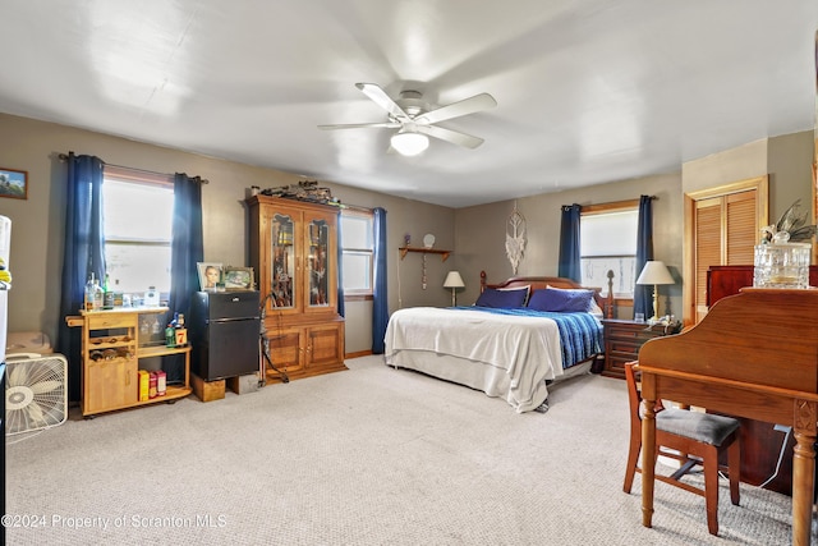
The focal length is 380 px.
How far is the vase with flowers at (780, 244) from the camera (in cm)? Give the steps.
Edges: (797, 200), (788, 288)
Physical size ≈ 35.4 cm
Size in the image = sqrt((797 - 788)^2 + (288 - 200)^2) = 88 px
Depth = focal length * physical size / size in the image = 380 * 35.4 / 88 = 152.9 cm
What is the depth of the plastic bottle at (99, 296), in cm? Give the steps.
Edges: (98, 279), (98, 310)
Physical size ≈ 26.6 cm
Size in the image = 310 - 279 = 31 px
Depth = focal length * physical size / size in the image = 380 * 26.6 / 31 = 326.1 cm
